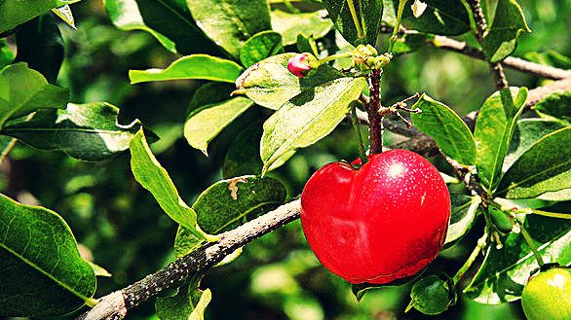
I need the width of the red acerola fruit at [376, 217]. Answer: 2.3 cm
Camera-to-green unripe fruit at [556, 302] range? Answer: 17.6 cm
